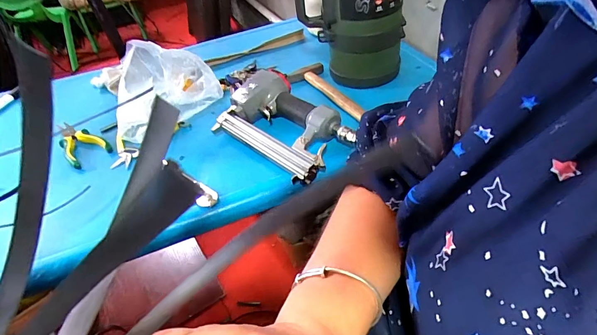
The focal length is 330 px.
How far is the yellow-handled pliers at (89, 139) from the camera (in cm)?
60.8
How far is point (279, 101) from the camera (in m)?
0.536
